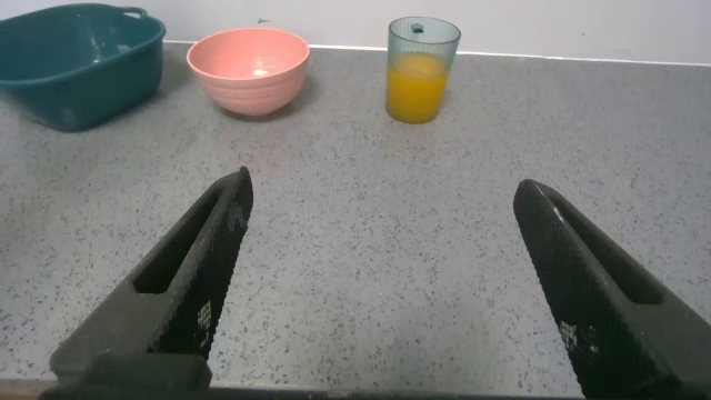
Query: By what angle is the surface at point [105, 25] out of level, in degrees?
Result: 67
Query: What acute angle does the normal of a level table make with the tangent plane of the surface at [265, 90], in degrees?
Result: 16
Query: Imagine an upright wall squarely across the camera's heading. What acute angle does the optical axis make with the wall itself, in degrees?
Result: 45
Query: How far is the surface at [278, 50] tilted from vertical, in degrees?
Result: 19
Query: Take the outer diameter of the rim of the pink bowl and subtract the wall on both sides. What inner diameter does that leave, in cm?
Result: 14.2
